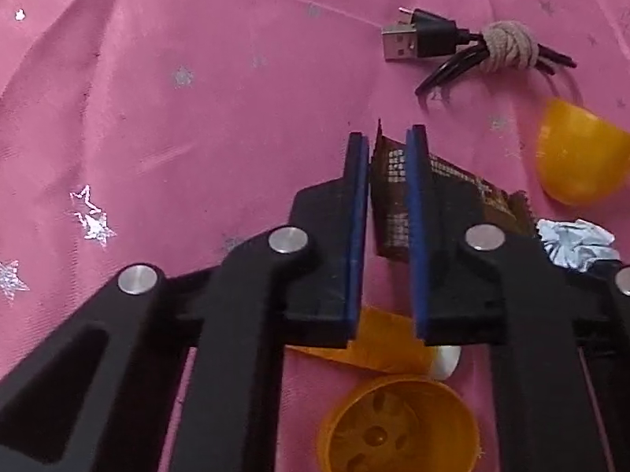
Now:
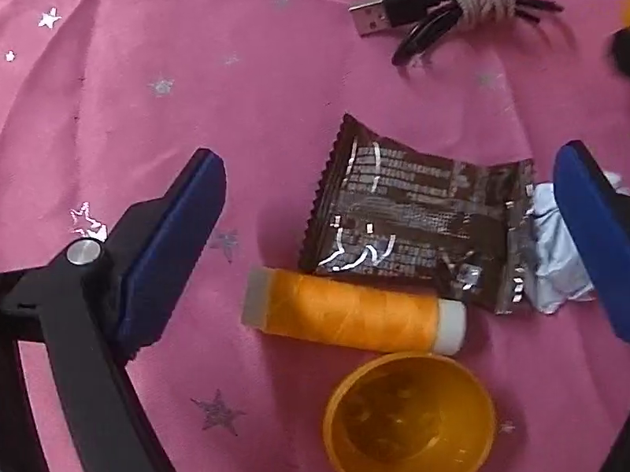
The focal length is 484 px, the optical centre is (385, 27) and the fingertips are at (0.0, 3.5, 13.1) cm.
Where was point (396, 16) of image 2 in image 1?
[424, 48]
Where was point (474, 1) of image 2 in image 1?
[501, 47]
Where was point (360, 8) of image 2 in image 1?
[392, 33]
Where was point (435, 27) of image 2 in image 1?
[463, 65]
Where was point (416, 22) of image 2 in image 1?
[443, 57]
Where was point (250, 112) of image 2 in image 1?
[271, 118]
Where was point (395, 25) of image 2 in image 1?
[422, 56]
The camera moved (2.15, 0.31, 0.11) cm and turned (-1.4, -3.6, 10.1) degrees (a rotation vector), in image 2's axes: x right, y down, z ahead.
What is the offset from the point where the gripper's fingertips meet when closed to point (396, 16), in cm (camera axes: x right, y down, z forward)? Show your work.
In image 1: (424, 48)
Lens distortion: small
Without the rotation = (424, 48) rotated by (1.4, 3.6, -10.1) degrees = (457, 26)
Parallax in x = 457 - 396 = 61 px
Pixels from centre = 457 - 385 = 72 px
Depth = (focal length × move right - pixels from centre × move ahead) / parallax = (484 × 2.15 - 72 × 0.11) / 61 = (1040.6 - 7.92) / 61 = 1032.68 / 61 = 16.9 cm
Right of the camera = (x - centre x) × depth / focal length = (396 - 385) × 16.9 / 484 = 0.4 cm
Down from the camera = (y - centre y) × depth / focal length = (16 - 27) × 16.9 / 484 = -0.4 cm
Offset = (right, down, depth) - fingertips = (0.4, -0.4, 16.9) - (0.0, 3.5, 13.1) = (0.4, -3.9, 3.8) cm
Between the fingers? no
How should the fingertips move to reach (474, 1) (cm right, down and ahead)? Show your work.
In image 1: (501, 47)
Lens distortion: small
Without the rotation = (501, 47) rotated by (1.4, 3.6, -10.1) degrees = (534, 12)
Parallax in x = 534 - 474 = 60 px
Pixels from centre = 534 - 385 = 149 px
Depth = (focal length × move right - pixels from centre × move ahead) / parallax = (484 × 2.15 - 149 × 0.11) / 60 = (1040.6 - 16.39) / 60 = 1024.21 / 60 = 17.1 cm
Right of the camera = (x - centre x) × depth / focal length = (474 - 385) × 17.1 / 484 = 3.1 cm
Down from the camera = (y - centre y) × depth / focal length = (1 - 27) × 17.1 / 484 = -0.9 cm
Offset = (right, down, depth) - fingertips = (3.1, -0.9, 17.1) - (0.0, 3.5, 13.1) = (3.1, -4.4, 4.0) cm
Between the fingers? no
